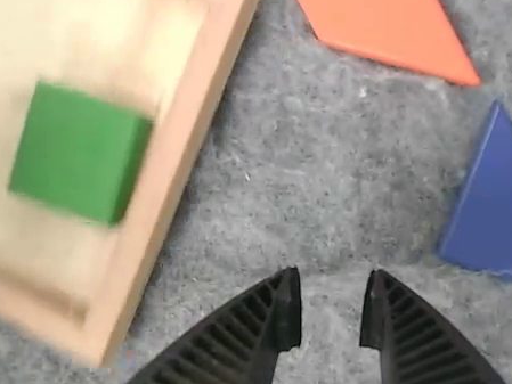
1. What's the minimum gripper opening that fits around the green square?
1.5 in.
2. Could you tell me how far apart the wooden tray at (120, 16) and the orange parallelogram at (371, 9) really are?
3.2 in.
